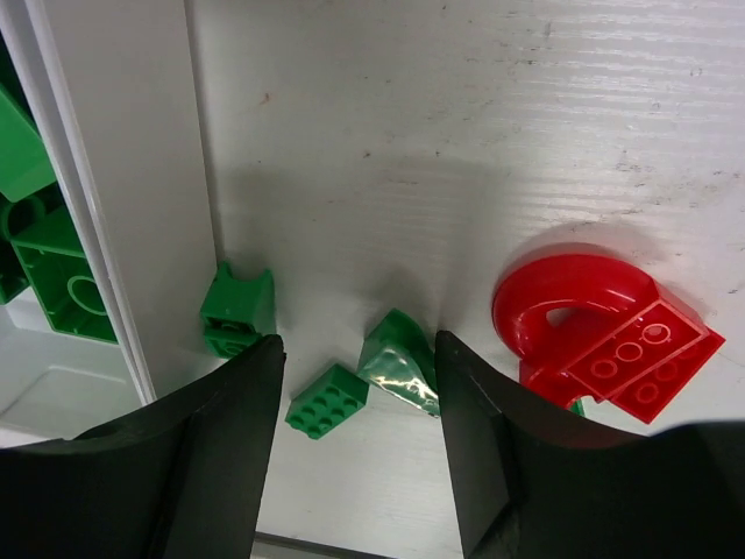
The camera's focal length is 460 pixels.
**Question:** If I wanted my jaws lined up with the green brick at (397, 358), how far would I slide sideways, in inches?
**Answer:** 0.5 in to the right

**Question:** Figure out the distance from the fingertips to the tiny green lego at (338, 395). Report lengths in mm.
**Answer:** 25 mm

